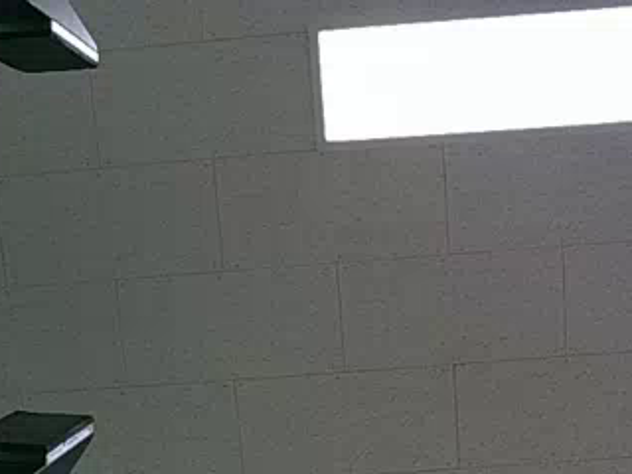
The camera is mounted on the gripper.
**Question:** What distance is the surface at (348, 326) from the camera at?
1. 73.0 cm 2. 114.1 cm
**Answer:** 2

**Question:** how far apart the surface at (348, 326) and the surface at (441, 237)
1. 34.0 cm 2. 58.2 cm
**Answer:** 1

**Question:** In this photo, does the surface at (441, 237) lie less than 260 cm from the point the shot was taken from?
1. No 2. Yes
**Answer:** 2

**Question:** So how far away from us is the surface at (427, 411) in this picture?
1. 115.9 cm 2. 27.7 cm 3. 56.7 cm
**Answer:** 1

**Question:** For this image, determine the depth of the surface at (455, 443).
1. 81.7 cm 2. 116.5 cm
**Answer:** 2

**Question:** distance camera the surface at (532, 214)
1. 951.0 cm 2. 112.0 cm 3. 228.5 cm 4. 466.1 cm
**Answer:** 2

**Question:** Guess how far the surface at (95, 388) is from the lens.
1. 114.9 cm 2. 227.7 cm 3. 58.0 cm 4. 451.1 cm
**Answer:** 1

